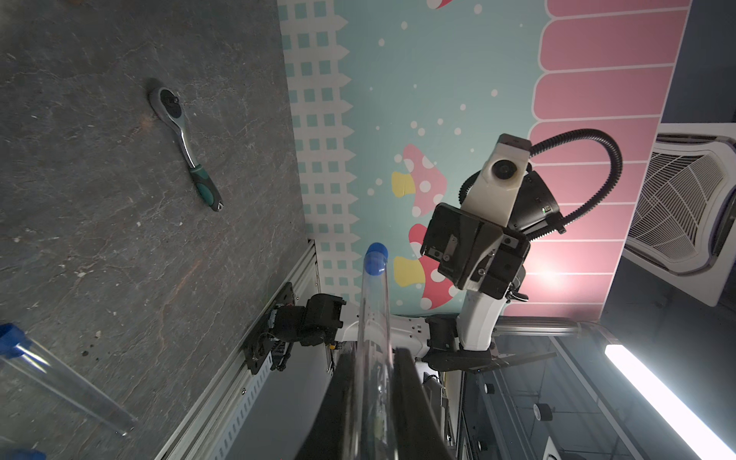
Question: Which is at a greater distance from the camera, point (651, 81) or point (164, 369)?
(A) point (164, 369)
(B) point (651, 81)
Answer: B

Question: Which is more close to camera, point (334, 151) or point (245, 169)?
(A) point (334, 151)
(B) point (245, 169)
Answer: B

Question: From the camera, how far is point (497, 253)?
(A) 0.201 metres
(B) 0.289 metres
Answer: B

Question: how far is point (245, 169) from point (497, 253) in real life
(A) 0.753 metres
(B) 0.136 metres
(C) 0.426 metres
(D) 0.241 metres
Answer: C

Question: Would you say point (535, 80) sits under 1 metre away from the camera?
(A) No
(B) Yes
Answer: B

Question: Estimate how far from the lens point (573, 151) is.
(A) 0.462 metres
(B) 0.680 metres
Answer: B

